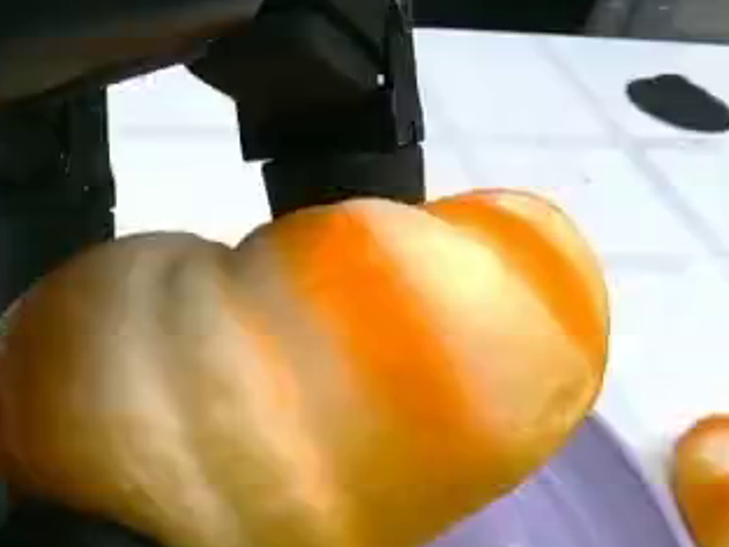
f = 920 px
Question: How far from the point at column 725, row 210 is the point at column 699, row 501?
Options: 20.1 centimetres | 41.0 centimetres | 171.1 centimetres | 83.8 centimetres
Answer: 20.1 centimetres

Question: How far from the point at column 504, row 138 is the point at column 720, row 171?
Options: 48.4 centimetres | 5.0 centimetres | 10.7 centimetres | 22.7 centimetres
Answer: 10.7 centimetres

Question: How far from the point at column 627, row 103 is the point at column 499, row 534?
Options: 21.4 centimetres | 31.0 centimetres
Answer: 31.0 centimetres

